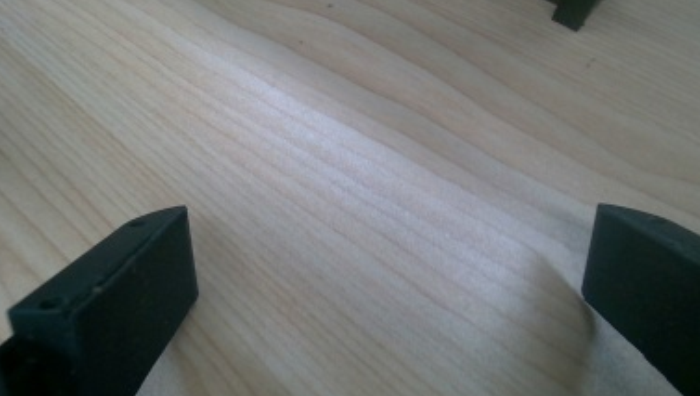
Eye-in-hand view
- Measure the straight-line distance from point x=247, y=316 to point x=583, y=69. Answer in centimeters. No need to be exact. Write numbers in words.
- Twelve centimetres.
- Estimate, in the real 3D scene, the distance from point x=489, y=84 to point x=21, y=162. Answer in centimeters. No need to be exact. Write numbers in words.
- Thirteen centimetres.
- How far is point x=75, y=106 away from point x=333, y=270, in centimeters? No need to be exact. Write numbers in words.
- Eight centimetres.
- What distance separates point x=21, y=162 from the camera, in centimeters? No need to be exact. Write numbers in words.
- Ten centimetres.
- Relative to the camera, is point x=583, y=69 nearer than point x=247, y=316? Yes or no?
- No.
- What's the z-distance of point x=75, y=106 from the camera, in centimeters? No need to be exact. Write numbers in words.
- Eleven centimetres.
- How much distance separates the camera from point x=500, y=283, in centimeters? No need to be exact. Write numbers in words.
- Nine centimetres.
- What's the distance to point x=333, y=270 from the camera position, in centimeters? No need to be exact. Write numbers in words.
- Nine centimetres.
